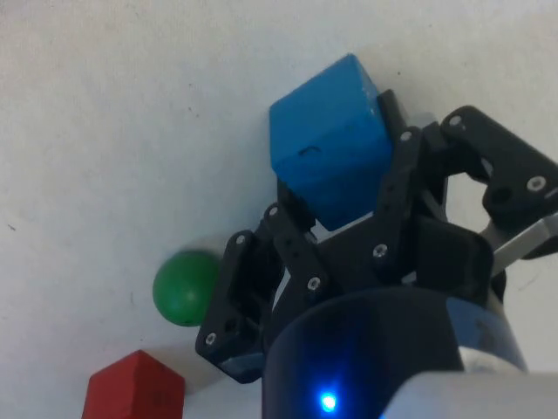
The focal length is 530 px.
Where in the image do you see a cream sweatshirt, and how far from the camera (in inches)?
not in view
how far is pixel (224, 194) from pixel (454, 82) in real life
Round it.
5 in
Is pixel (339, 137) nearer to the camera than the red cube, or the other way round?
pixel (339, 137)
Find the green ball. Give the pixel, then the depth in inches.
(185, 286), 12 in
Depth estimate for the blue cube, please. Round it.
9 in
